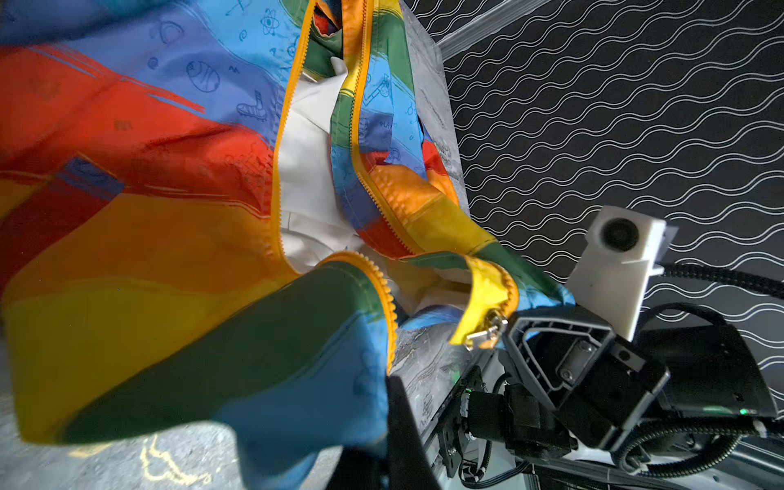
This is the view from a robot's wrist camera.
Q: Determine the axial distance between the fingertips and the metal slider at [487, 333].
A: 5.3 cm.
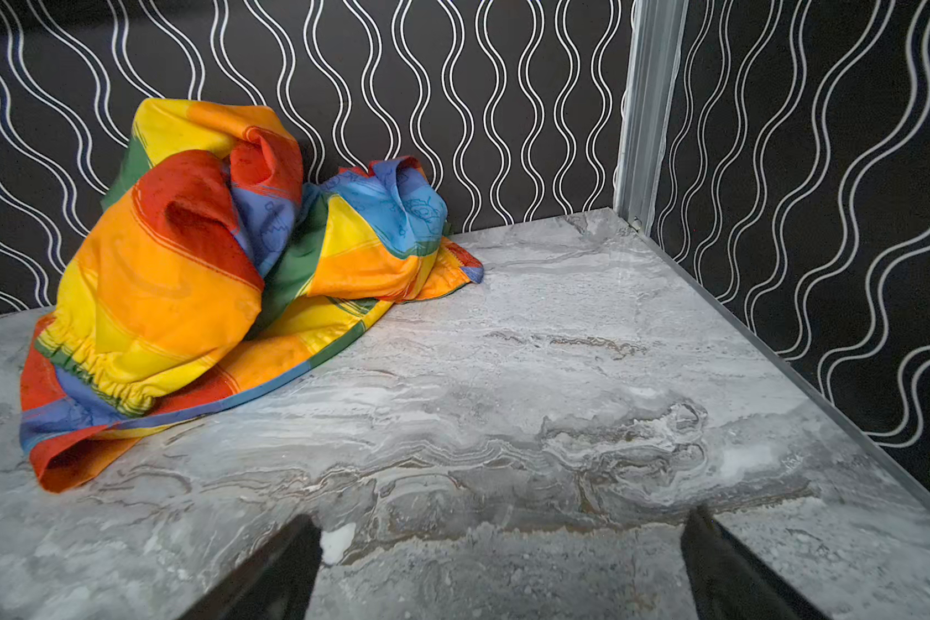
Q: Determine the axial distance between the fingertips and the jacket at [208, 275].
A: 16.0 cm.
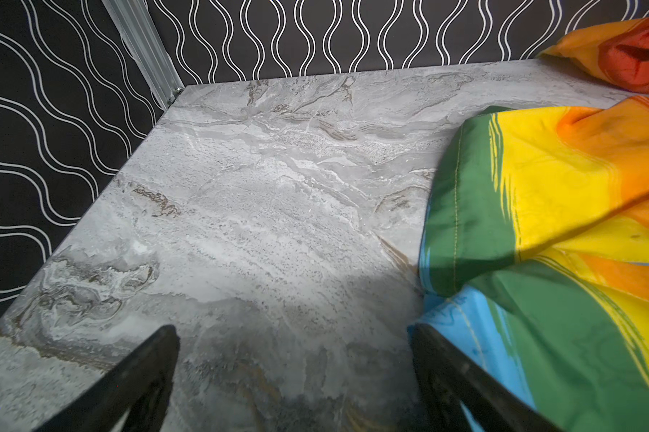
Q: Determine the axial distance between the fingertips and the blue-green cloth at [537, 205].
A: 7.4 cm.
